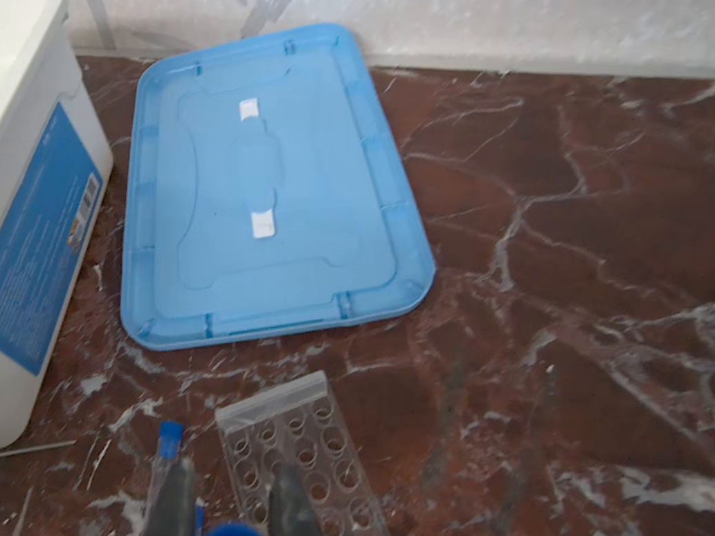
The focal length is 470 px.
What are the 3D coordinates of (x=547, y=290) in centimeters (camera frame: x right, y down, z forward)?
(12.7, 1.2, 39.2)

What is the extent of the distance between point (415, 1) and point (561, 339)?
0.33 m

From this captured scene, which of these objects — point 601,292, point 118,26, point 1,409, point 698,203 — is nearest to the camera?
point 1,409

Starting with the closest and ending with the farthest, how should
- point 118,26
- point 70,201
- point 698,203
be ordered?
point 70,201, point 698,203, point 118,26

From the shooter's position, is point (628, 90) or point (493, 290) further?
point (628, 90)

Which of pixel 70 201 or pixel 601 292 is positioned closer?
pixel 70 201

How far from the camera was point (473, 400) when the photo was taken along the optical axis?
351mm

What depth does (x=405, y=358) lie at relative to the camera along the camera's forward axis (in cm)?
36.2

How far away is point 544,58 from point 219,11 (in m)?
0.35

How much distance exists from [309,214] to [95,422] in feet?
0.76

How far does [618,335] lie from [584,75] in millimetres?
244

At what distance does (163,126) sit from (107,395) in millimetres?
263

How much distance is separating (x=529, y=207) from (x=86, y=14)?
1.824ft

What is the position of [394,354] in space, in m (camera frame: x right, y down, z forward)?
(0.020, 0.057, 0.363)

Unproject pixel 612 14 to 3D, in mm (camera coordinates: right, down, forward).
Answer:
(225, -224, 496)

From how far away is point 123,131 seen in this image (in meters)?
0.46

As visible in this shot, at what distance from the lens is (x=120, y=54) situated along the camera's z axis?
544 millimetres

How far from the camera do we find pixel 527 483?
0.33m

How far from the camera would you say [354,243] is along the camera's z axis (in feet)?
1.30

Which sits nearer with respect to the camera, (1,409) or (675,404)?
(1,409)

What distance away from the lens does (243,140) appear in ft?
1.46

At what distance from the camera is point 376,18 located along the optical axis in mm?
509

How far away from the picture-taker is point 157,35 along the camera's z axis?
21.27 inches
